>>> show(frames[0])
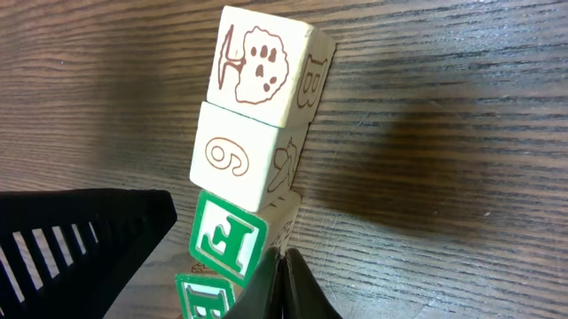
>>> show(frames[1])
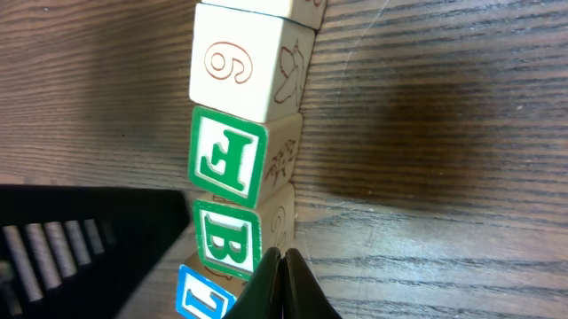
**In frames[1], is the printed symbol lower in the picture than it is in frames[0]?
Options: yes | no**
no

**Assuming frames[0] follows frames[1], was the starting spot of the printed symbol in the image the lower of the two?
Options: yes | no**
no

